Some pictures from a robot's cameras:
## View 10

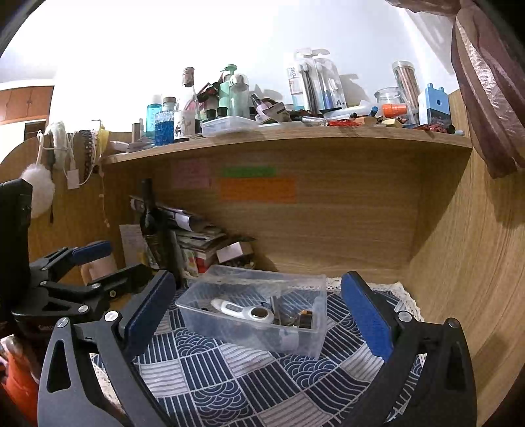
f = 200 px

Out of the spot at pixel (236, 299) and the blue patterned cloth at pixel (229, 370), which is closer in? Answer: the blue patterned cloth at pixel (229, 370)
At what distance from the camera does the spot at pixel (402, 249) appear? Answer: 16.2 inches
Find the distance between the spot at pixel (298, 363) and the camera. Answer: 10.3 inches
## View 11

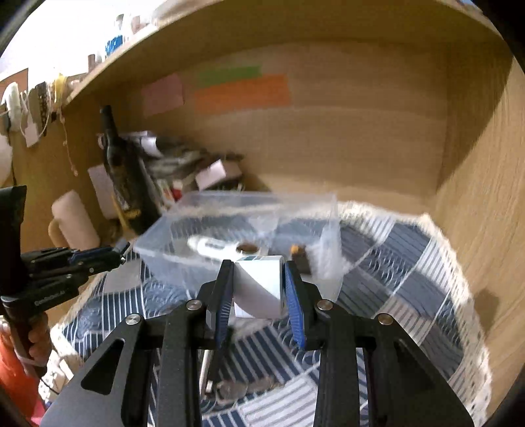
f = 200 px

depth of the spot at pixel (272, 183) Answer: 17.1 inches
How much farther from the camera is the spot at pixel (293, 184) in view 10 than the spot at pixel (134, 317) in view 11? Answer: 16.2 inches
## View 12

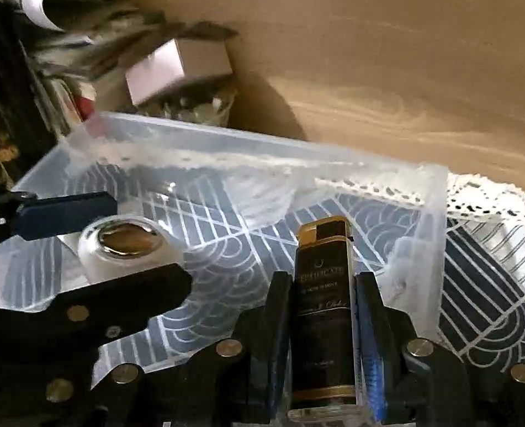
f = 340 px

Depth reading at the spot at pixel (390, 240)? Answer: 8.6 inches
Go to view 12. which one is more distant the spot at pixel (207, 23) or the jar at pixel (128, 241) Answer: the spot at pixel (207, 23)
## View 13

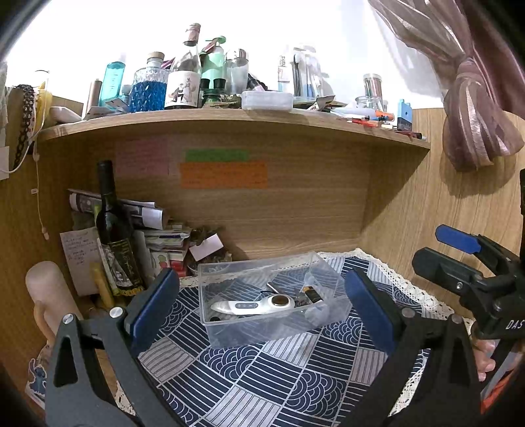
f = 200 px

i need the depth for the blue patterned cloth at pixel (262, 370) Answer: 9.0 inches
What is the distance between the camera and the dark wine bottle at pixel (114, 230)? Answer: 10.4 inches
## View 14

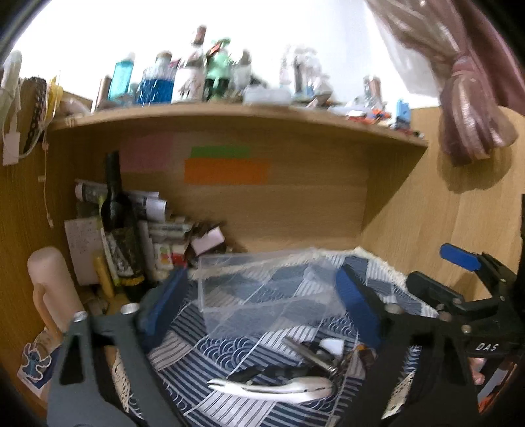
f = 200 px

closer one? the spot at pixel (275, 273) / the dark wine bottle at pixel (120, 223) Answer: the dark wine bottle at pixel (120, 223)
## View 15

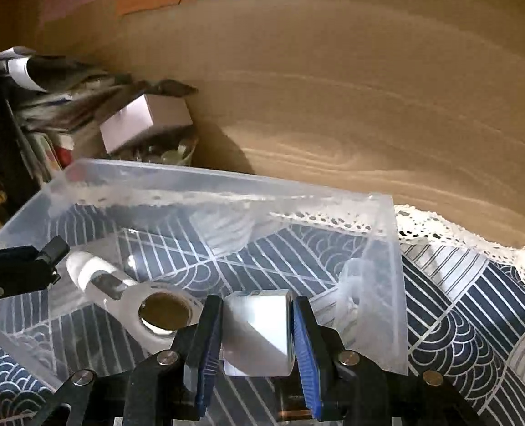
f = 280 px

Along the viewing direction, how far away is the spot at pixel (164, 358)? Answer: 2.9 inches
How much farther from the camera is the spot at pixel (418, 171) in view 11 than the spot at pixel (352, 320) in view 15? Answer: 4.8 inches
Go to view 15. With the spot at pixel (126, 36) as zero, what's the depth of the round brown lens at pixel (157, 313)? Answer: -4.5 inches
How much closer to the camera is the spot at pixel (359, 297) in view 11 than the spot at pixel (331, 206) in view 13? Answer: 13.0 inches
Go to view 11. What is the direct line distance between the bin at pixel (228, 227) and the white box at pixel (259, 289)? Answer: 10.8 inches
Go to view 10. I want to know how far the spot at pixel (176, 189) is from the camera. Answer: 23.8 inches
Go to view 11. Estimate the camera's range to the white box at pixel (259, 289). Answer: 4.4 inches
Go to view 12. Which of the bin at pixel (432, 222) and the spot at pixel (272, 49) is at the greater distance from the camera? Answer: the spot at pixel (272, 49)
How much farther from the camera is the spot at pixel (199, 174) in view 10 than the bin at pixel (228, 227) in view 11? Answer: 7.1 inches
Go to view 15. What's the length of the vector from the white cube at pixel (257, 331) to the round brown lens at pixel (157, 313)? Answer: 2.5 inches
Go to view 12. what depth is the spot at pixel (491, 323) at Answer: 6.5 inches
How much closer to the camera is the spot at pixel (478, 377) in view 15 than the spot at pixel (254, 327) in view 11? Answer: 3.2 inches
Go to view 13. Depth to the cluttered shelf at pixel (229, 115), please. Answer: 9.0 inches
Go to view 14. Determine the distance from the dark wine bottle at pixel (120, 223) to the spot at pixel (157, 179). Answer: 7.6 inches
